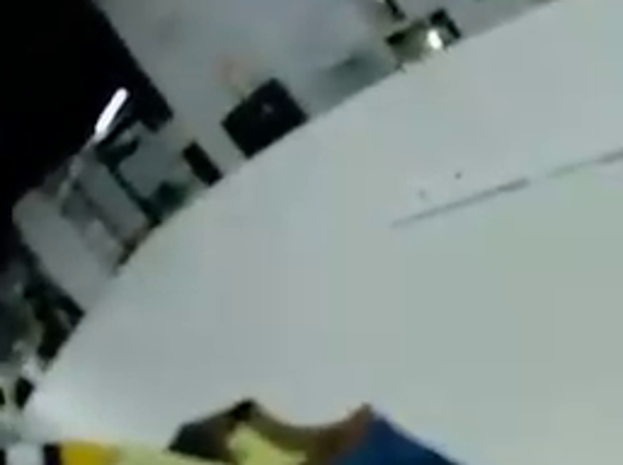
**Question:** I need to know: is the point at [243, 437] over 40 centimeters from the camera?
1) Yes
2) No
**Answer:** 2

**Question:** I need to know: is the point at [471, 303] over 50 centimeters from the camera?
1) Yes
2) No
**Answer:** 2

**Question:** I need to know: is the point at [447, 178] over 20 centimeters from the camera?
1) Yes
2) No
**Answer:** 1

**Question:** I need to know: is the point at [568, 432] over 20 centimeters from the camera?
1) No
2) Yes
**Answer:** 1

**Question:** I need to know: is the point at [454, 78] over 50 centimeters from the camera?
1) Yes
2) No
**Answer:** 1

